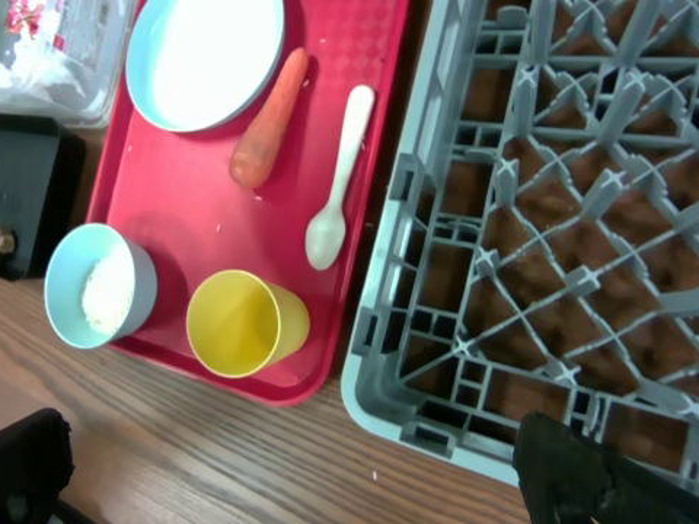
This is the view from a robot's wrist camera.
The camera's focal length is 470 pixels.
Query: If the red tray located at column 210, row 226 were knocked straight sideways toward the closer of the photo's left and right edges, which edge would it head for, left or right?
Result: Left.
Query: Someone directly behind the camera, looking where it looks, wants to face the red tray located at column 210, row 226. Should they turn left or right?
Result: Left.
